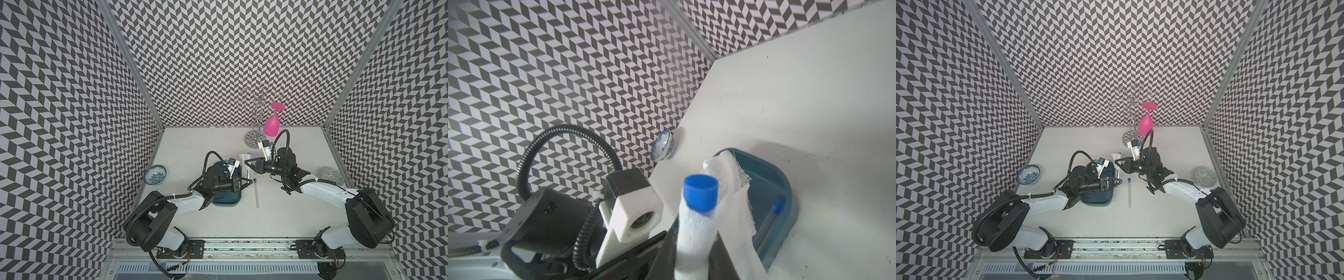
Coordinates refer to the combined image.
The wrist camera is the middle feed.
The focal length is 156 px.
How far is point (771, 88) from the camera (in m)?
0.368
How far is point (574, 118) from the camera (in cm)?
52.8
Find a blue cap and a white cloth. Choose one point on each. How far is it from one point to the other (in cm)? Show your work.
Blue cap: at (700, 193), depth ≈ 7.1 cm
White cloth: at (695, 230), depth ≈ 7.0 cm
Gap in the image plane ≈ 1.5 cm
Depth gap = 7.1 − 7.0 = 0.1 cm
Distance = √(gap in the image plane² + depth gap²) = √(1.5² + 0.1²) = 1.5 cm
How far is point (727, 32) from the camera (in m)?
0.528
